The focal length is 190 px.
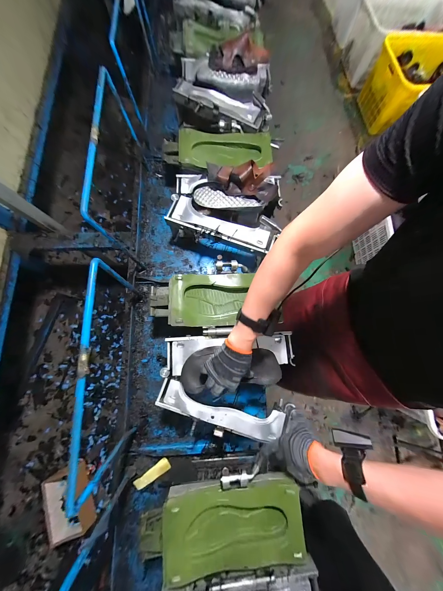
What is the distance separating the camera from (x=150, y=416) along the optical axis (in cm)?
69.9

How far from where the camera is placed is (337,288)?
20.44 inches

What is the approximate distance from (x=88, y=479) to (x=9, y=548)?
2.302ft

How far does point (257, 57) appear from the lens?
1081 millimetres

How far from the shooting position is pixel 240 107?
863 millimetres

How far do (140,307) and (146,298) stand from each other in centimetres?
4.3

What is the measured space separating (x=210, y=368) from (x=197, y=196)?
59.3cm

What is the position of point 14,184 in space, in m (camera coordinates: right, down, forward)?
(-1.096, -0.586, 1.020)

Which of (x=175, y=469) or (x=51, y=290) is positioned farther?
(x=51, y=290)

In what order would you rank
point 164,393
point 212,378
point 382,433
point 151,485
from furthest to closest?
point 382,433 > point 151,485 > point 164,393 > point 212,378

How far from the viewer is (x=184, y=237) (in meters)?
0.858

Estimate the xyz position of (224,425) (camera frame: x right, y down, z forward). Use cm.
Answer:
(0.9, 37.1, 54.7)

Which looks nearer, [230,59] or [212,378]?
[212,378]

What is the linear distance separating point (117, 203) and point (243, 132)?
5.175ft

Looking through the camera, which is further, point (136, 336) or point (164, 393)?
point (136, 336)

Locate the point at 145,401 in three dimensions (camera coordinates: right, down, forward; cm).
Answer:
(-28.2, 39.2, 70.9)

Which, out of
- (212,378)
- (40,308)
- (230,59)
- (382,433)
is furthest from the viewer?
(40,308)

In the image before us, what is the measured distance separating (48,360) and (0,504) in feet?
3.020

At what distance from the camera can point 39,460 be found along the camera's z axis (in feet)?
4.203

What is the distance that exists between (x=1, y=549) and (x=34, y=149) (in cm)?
248.8

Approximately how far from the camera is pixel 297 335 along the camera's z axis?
23.86 inches

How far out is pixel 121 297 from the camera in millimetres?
1516

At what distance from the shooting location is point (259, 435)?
1.805 ft
